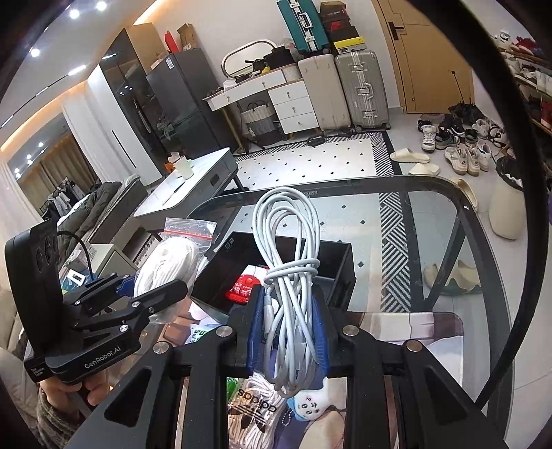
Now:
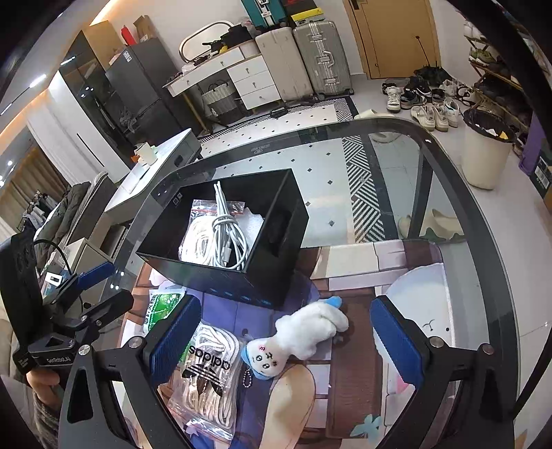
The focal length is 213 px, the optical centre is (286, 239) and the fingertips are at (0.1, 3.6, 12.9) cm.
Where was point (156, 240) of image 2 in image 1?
[207, 283]
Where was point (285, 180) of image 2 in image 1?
[345, 255]
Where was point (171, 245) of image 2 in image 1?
[220, 288]
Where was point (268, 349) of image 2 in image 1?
[314, 400]
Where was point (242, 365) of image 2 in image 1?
[285, 408]
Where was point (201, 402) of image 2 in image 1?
[242, 435]
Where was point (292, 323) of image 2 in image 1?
[338, 384]
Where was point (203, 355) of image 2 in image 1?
[251, 398]
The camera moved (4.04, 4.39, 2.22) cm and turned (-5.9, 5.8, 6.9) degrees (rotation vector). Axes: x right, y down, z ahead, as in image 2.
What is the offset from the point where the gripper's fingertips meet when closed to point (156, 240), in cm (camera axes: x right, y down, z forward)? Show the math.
Same point in image 1: (207, 283)
Lens distortion: too large to triangulate
Depth by eye ≈ 23.9 cm
Right of the camera ≈ -16.9 cm
Down from the camera ≈ 0.1 cm
Offset = (right, down, depth) − fingertips = (-16.9, 0.1, 23.9) − (0.1, 3.6, 12.9) = (-17.0, -3.5, 11.0) cm
Between the fingers? no
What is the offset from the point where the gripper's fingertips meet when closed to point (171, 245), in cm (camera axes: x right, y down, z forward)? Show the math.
Same point in image 1: (220, 288)
Lens distortion: too large to triangulate
Depth by eye ≈ 26.2 cm
Right of the camera ≈ -15.7 cm
Down from the camera ≈ 0.9 cm
Offset = (right, down, depth) − fingertips = (-15.7, 0.9, 26.2) − (0.1, 3.6, 12.9) = (-15.8, -2.7, 13.3) cm
Between the fingers? no
